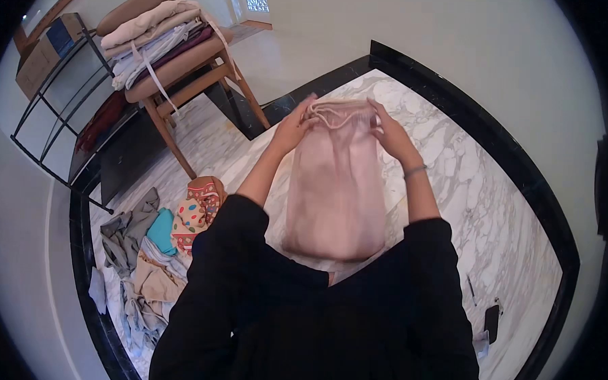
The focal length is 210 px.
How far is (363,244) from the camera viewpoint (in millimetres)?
547

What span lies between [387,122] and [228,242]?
15.70 inches

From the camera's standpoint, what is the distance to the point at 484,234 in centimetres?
59.4

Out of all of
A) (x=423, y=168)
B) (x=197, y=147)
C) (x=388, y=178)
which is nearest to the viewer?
(x=423, y=168)

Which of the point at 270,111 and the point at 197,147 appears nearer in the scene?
the point at 197,147

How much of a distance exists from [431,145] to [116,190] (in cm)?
161.2

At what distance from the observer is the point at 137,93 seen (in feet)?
1.402

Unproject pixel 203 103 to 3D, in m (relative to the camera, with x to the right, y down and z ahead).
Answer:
(-0.583, -0.508, 1.047)

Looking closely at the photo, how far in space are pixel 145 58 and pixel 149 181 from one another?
650 mm

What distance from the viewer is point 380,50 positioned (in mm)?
1052

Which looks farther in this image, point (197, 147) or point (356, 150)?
point (197, 147)

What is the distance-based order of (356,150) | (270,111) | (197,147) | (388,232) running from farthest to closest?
(270,111) → (197,147) → (388,232) → (356,150)

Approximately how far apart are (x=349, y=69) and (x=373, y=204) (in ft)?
3.107

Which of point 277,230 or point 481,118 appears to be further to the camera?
point 481,118

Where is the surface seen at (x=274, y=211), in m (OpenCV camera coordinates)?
(-0.105, 0.075, 0.731)

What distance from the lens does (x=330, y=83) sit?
1.014m

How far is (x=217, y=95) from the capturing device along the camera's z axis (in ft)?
3.618

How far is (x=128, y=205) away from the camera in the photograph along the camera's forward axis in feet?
2.555

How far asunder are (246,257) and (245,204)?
0.323 feet

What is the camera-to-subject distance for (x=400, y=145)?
0.386 metres

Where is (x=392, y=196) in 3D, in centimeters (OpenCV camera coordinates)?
(32.7, 2.5, 71.9)

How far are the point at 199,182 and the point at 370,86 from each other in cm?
98.4

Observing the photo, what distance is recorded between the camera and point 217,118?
952mm
